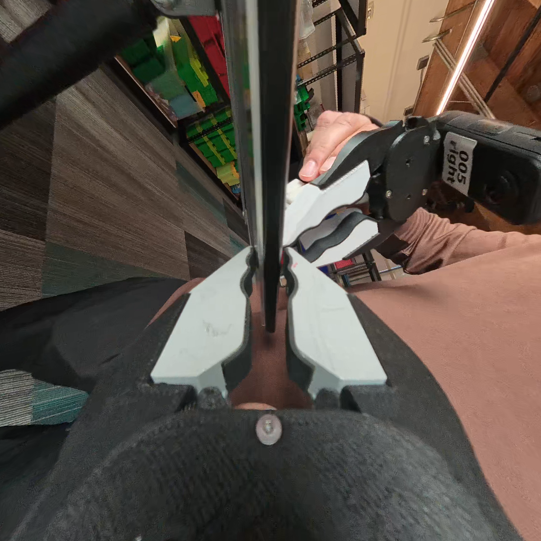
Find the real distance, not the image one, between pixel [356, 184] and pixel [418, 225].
The vector from pixel [356, 184] to pixel [418, 225] has a length of 0.8 feet.

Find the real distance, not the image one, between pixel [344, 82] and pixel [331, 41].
The vector from pixel [344, 82] to pixel [331, 41] has a length of 1.3 feet.

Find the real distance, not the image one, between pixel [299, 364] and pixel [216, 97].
The vector from pixel [299, 364] to pixel [216, 97] has a length of 8.2 feet.

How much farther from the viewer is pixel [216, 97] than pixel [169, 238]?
Behind pixel [169, 238], at a greater camera distance, sits pixel [216, 97], by 1.0 feet.

